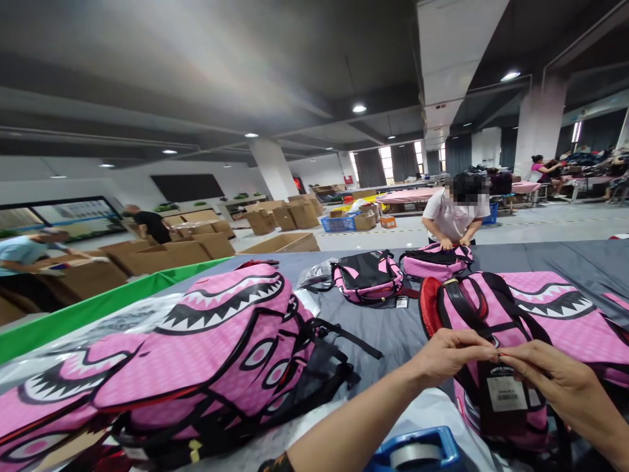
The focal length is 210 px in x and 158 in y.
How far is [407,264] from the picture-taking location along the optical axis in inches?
43.47

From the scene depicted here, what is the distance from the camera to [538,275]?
606 mm

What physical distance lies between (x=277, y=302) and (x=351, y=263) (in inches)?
26.19

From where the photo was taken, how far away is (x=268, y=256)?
2.173 m

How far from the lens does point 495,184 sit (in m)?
3.494

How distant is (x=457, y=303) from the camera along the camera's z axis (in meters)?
0.314

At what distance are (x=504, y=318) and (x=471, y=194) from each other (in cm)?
96.7

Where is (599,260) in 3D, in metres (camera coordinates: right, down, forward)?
(1.557, 0.188, 0.728)

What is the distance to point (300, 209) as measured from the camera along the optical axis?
5.631 meters

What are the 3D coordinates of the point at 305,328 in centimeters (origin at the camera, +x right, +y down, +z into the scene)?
(-3.0, 45.0, 79.9)

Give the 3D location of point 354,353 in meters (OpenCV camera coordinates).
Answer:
(0.143, 0.577, 0.749)

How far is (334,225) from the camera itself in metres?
4.961

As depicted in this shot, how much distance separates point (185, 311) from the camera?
76.7 centimetres

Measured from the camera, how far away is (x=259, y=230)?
717.9 centimetres
